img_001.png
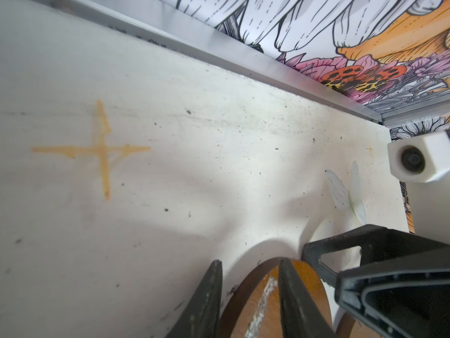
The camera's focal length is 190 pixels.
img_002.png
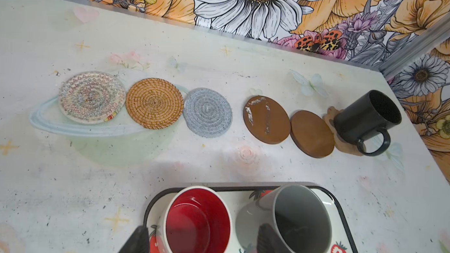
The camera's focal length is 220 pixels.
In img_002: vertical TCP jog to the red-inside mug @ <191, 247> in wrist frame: down by 0.209 metres
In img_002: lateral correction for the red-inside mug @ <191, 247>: left
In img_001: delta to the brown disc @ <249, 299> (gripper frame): left by 0.001 metres; down by 0.018 metres; back by 0.002 metres
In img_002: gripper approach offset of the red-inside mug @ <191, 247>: 0.137 metres
